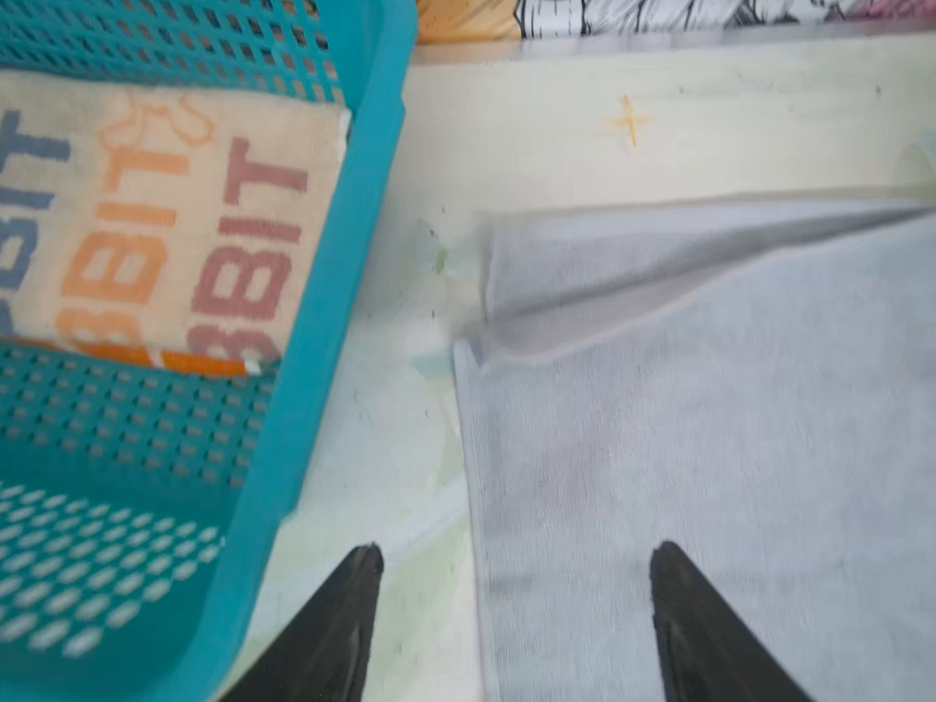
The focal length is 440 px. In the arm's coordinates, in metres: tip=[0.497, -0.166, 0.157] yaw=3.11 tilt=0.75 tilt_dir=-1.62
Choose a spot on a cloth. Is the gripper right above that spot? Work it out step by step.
Cloth: pixel (123, 211)
Going straight down, the gripper lands at: (507, 508)
Offset right in the image ≈ -0.193 m
Offset up in the image ≈ 0.135 m
Image right, in the arm's axes = (cos(yaw), sin(yaw)) = (cos(3.11), sin(3.11)) = (-1.000, 0.032)
Image up, in the arm's axes = (-sin(yaw), cos(yaw)) = (-0.032, -1.000)
Move = offset right × image right + offset up × image up = -0.193 × (-1.000, 0.032) + 0.135 × (-0.032, -1.000) = (0.189, -0.141) m
Target = tip + move = (0.497, -0.166) + (0.189, -0.141) = (0.686, -0.307) m
Distance to move = √(0.189² + (-0.141)²) = 0.236 m
Lined up (within 0.02 m)? 0.236 ≥ 0.02, so no
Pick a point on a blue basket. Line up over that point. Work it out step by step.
Blue basket: pixel (106, 484)
Going straight down, the gripper lands at: (507, 508)
Offset right in the image ≈ -0.203 m
Offset up in the image ≈ 0.012 m
Image right, in the arm's axes = (cos(yaw), sin(yaw)) = (cos(3.11), sin(3.11)) = (-1.000, 0.032)
Image up, in the arm's axes = (-sin(yaw), cos(yaw)) = (-0.032, -1.000)
Move = offset right × image right + offset up × image up = -0.203 × (-1.000, 0.032) + 0.012 × (-0.032, -1.000) = (0.203, -0.018) m
Target = tip + move = (0.497, -0.166) + (0.203, -0.018) = (0.700, -0.184) m
Distance to move = √(0.203² + (-0.018)²) = 0.204 m
Lined up already (within 0.02 m)? 0.204 ≥ 0.02, so no
